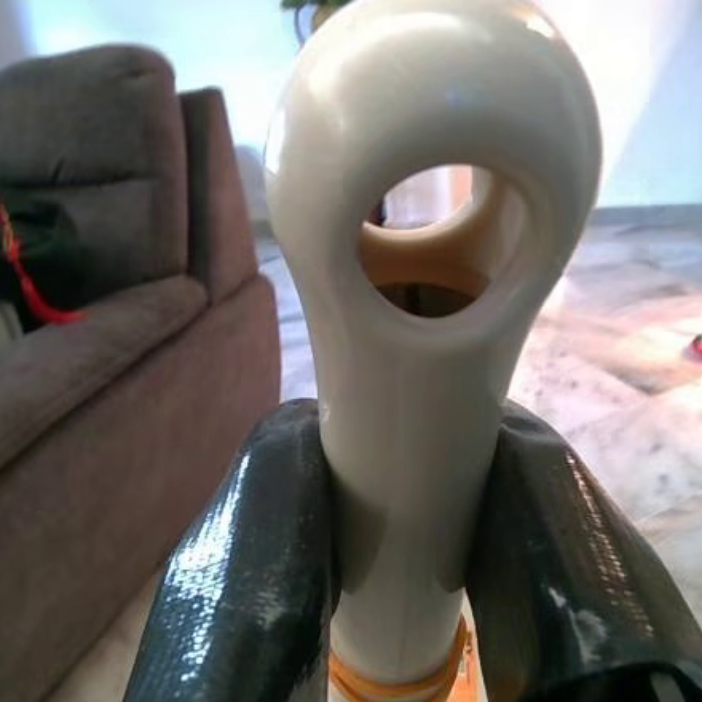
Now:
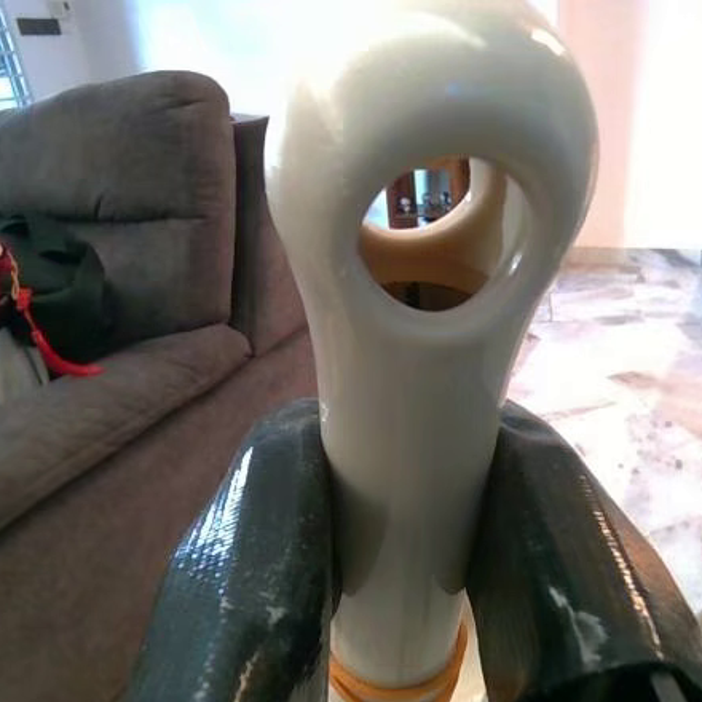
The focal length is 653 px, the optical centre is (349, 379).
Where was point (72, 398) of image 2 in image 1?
[63, 339]
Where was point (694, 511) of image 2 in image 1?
[589, 418]
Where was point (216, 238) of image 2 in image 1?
[173, 196]
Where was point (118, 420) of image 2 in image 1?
[108, 356]
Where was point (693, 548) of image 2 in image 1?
[590, 445]
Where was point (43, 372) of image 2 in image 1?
[17, 327]
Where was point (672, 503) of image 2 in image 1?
[571, 414]
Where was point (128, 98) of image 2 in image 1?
[83, 69]
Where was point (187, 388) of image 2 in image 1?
[162, 329]
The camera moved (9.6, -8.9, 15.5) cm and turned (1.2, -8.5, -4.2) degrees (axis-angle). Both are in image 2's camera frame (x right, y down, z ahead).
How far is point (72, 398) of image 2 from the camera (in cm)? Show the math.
Match in image 1: (63, 339)
Lens distortion: small
With the camera's turn undone = (63, 339) rotated by (-1.2, 8.5, 4.2) degrees = (175, 338)
Shift in x = 175 − 72 = 103 px
Pixels from centre = 175 − 349 = -174 px
Depth = (focal length × move right − pixels from centre × move ahead) / shift = (653 × 9.6 − (-174) × 15.5) / 103 = (6268.8 − (-2697)) / 103 = 8965.8 / 103 = 87.0 cm
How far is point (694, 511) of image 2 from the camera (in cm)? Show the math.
Match in image 1: (589, 418)
Lens distortion: small
With the camera's turn undone = (589, 418) rotated by (-1.2, 8.5, 4.2) degrees = (702, 457)
Shift in y = 457 − 511 = -54 px
Pixels from centre = 457 − 379 = 78 px
Depth = (focal length × move down − pixels from centre × move ahead) / shift = (653 × (-8.9) − 78 × 15.5) / (-54) = (-5811.7 − 1209) / (-54) = -7020.7 / (-54) = 130.0 cm
